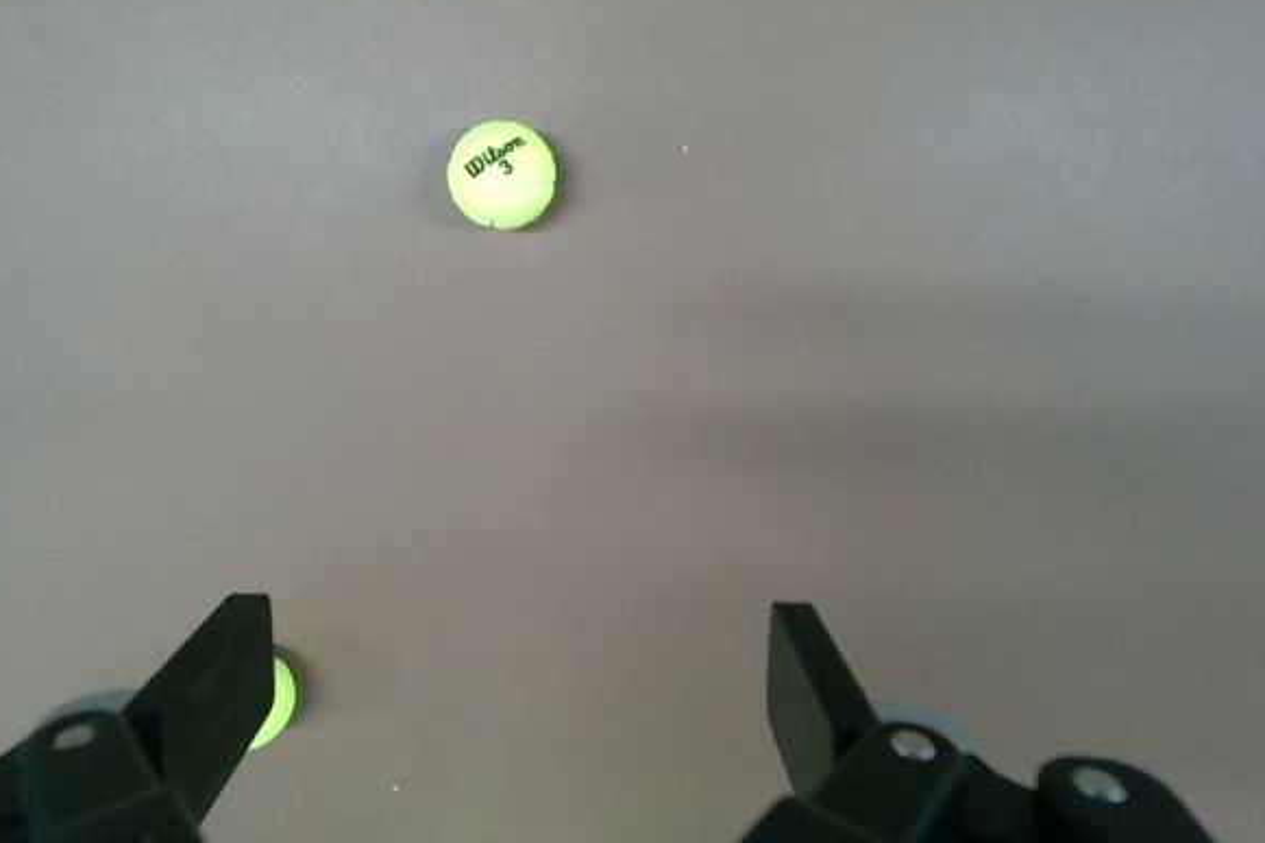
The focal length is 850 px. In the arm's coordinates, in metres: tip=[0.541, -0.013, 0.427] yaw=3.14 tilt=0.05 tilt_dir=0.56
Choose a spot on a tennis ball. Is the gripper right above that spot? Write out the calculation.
Tennis ball: pixel (504, 173)
Spot straight below the gripper: (585, 348)
Error right in the picture ≈ -0.045 m
Error up in the picture ≈ 0.118 m
Picture right, in the arm's axes = (cos(yaw), sin(yaw)) = (cos(3.14), sin(3.14)) = (-1.000, 0.002)
Picture up, in the arm's axes = (-sin(yaw), cos(yaw)) = (-0.002, -1.000)
Move = error right · picture right + error up · picture up = -0.045 · (-1.000, 0.002) + 0.118 · (-0.002, -1.000) = (0.045, -0.118) m
Goal = tip + move = (0.541, -0.013) + (0.045, -0.118) = (0.586, -0.131) m
Distance to move = √(0.045² + (-0.118)²) = 0.126 m
Lined up (within 0.02 m)? 0.126 ≥ 0.02, so no
